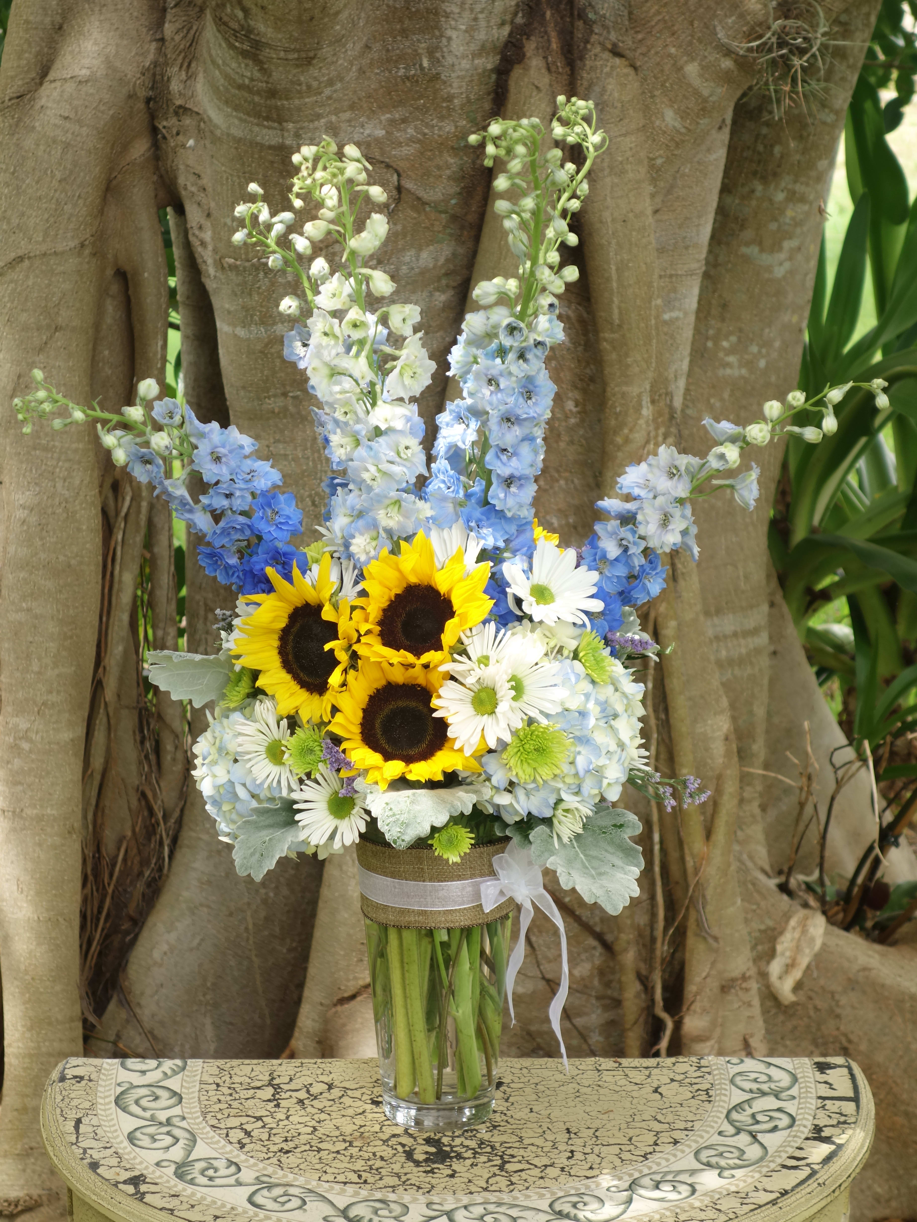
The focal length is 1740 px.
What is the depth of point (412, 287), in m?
1.934
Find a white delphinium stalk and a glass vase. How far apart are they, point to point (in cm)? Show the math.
White delphinium stalk: at (351, 352), depth: about 141.3 cm
Glass vase: at (439, 1019), depth: about 146.6 cm
Offset in the image plane: about 55.8 cm
Depth offset = 146.6 - 141.3 = 5.3 cm
Distance = sqrt(offset in the image plane^2 + depth offset^2) = sqrt(55.8^2 + 5.3^2) = 56.1 cm
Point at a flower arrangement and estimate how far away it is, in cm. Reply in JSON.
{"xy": [426, 588], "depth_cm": 137.5}
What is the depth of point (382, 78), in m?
1.866
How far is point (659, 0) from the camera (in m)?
1.909
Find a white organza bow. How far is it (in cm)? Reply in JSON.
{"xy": [525, 895], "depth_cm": 145.3}
